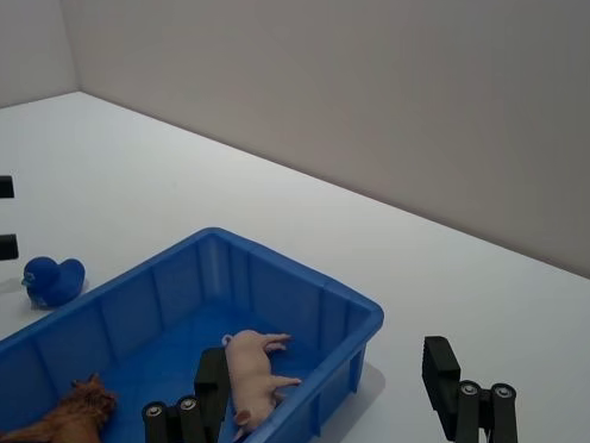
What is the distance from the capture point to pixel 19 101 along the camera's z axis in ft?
2.899

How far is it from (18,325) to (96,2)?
633 millimetres

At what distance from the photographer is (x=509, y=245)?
0.519 m

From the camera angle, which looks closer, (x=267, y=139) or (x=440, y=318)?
(x=440, y=318)

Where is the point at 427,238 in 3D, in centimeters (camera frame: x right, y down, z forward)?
(15.1, 2.0, 52.7)

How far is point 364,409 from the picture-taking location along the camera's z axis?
333 millimetres

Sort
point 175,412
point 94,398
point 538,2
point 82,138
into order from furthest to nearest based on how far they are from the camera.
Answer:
point 82,138 → point 538,2 → point 94,398 → point 175,412

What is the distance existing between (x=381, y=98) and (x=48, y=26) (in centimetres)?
66.7

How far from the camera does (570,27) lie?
1.321 ft

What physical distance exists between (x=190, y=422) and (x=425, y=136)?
0.460 metres

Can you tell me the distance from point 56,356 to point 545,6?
0.483m

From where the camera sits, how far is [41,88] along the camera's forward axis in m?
0.904

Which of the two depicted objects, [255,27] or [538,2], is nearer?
[538,2]

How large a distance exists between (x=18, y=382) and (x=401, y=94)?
17.76 inches

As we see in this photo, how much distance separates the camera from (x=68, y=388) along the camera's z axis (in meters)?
0.332

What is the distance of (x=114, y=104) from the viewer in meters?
0.908

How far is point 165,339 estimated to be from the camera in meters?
0.386

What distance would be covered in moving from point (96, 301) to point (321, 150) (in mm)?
387

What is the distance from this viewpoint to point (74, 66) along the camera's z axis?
3.075 feet

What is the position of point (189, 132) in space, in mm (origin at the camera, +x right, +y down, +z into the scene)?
(-174, -147, 791)

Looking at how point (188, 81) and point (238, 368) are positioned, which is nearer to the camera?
point (238, 368)

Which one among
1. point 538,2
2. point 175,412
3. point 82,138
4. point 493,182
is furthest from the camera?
point 82,138

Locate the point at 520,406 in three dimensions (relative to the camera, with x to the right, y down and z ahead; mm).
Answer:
(168, 138, 337)
